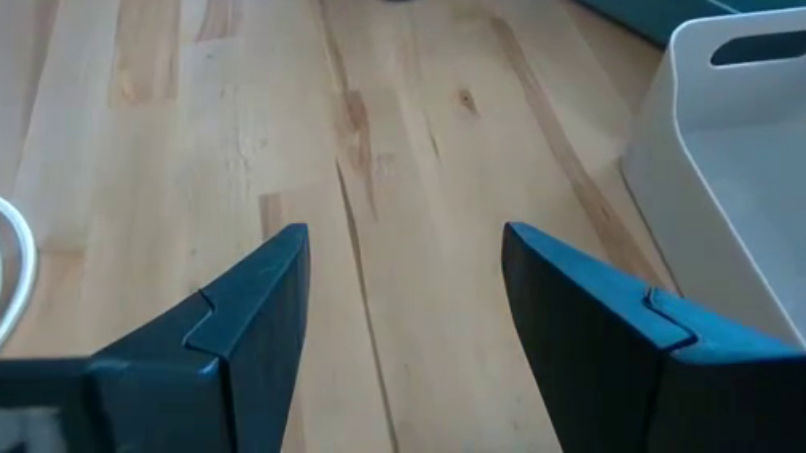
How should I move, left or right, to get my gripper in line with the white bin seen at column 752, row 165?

Right, I think.

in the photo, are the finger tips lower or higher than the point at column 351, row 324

In the photo, the finger tips appear higher than the point at column 351, row 324.

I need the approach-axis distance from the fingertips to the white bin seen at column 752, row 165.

6.5 in.

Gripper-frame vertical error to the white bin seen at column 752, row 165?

Move the gripper 1.7 in down.

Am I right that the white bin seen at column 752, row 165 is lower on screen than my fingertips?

No.

